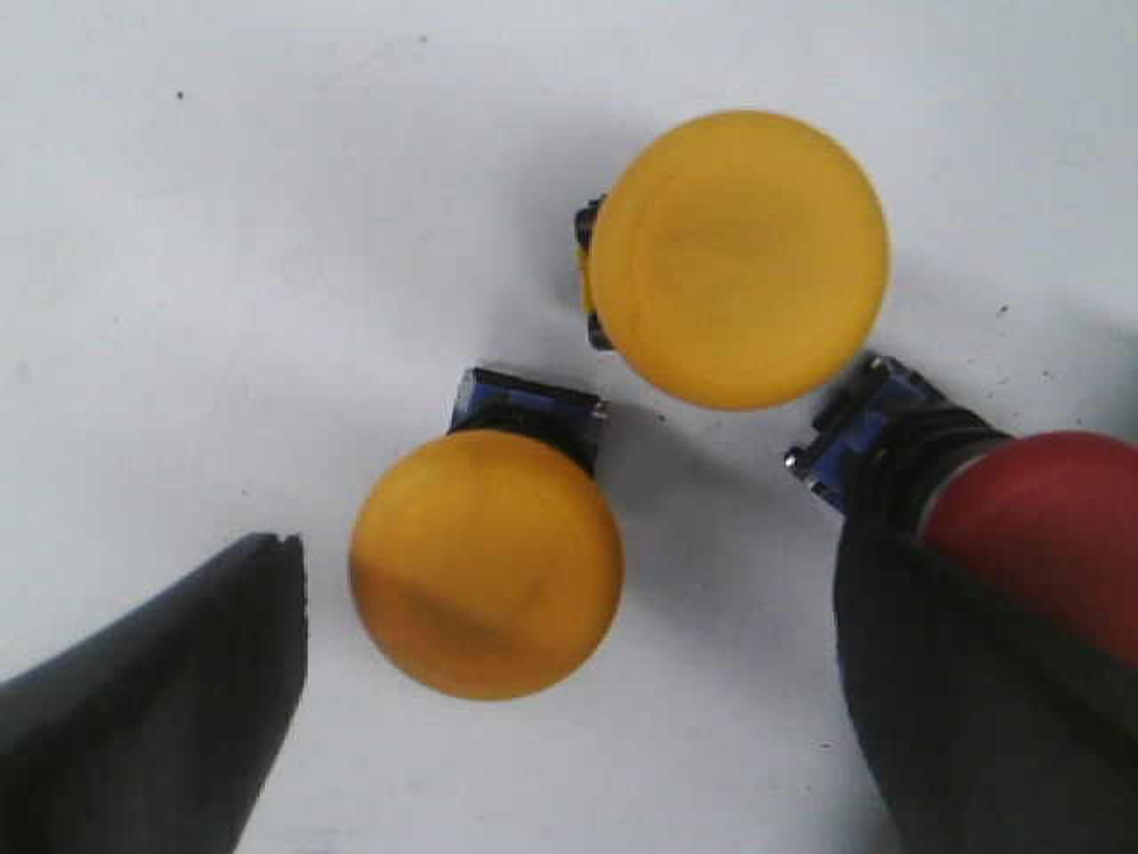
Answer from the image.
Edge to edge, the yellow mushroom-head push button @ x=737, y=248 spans 39 mm.
